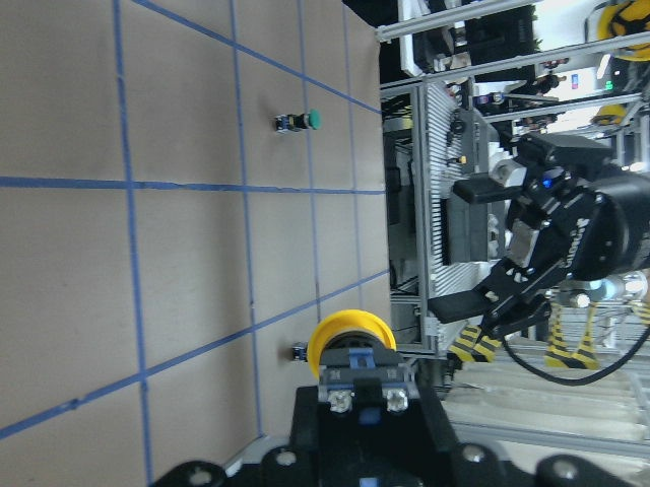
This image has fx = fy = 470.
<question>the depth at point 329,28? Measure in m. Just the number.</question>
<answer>1.109</answer>
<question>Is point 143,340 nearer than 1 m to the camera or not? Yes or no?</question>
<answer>yes</answer>
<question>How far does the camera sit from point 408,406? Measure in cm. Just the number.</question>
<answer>13.8</answer>
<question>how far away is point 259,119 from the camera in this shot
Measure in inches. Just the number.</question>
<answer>33.0</answer>
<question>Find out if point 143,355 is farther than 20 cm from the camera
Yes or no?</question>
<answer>yes</answer>
